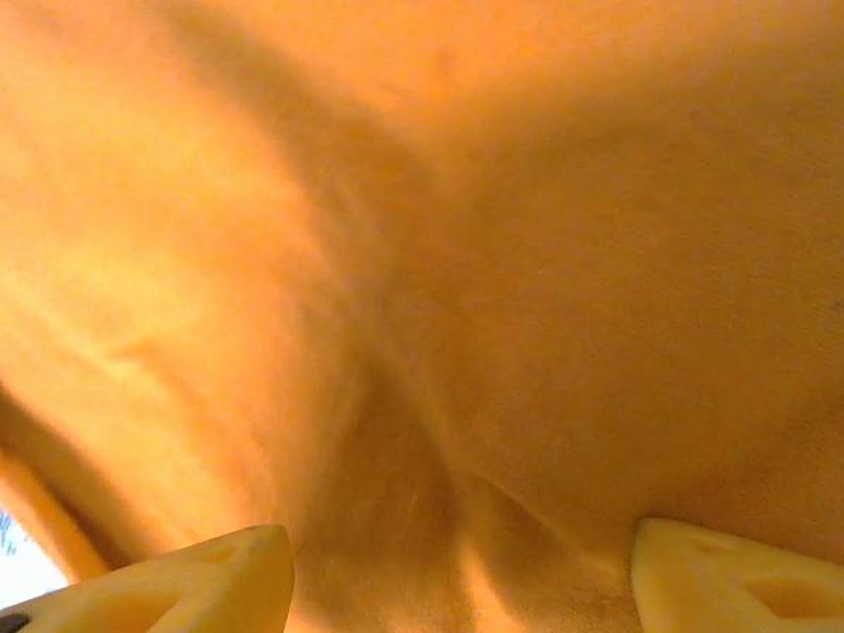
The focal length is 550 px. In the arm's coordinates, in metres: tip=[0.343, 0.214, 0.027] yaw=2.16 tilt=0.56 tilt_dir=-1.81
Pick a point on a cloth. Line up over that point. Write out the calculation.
Cloth: pixel (446, 288)
Spot straight below the gripper: (476, 535)
Gap right in the picture ~ -0.005 m
Gap up in the picture ~ 0.044 m
Picture right, in the arm's axes = (cos(yaw), sin(yaw)) = (cos(2.16), sin(2.16)) = (-0.556, 0.831)
Picture up, in the arm's axes = (-sin(yaw), cos(yaw)) = (-0.831, -0.556)
Move = gap right * picture right + gap up * picture up = -0.005 * (-0.556, 0.831) + 0.044 * (-0.831, -0.556) = (-0.034, -0.029) m
New position = tip + move = (0.343, 0.214) + (-0.034, -0.029) = (0.309, 0.185) m
Distance to move = sqrt((-0.034)**2 + (-0.029)**2) = 0.045 m
Lined up before the move (within 0.02 m)? 0.045 >= 0.02, so no
